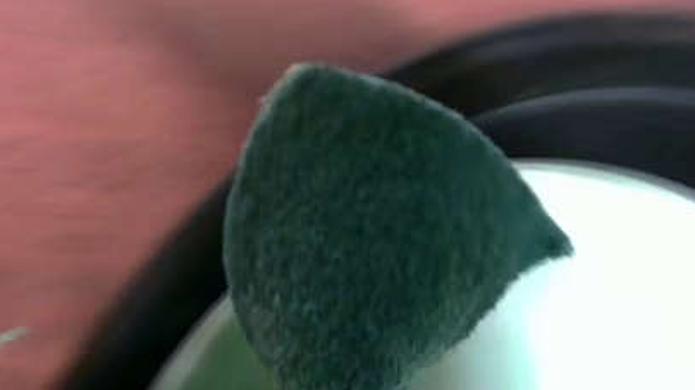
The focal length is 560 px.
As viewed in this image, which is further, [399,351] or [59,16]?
[59,16]

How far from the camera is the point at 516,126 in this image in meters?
0.152

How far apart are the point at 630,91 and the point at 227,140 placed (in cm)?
11.5

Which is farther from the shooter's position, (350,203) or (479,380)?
(479,380)

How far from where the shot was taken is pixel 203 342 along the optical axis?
11.8cm

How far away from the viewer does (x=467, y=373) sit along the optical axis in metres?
0.128

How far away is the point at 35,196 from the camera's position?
13.2 cm

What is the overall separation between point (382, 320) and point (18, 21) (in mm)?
134

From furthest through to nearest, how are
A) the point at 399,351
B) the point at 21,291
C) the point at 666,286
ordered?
the point at 666,286, the point at 21,291, the point at 399,351

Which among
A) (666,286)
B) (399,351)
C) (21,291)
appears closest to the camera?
(399,351)

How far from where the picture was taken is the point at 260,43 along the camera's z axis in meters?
0.159

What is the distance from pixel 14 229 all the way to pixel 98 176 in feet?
0.075

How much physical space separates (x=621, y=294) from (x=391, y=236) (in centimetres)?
9.3

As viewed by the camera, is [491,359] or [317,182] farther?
[491,359]

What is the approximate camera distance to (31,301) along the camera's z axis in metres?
0.123

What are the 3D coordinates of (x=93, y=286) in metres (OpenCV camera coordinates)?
(-0.059, 0.021, 0.127)

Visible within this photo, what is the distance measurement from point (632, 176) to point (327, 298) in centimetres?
11.4

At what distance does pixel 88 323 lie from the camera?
0.123m

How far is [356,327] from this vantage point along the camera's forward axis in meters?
0.077

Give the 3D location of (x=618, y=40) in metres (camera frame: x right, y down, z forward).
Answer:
(0.077, -0.044, 0.162)

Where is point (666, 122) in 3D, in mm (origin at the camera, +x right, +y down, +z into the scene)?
(92, -21, 164)

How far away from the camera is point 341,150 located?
84mm

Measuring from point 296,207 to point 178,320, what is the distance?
54 mm
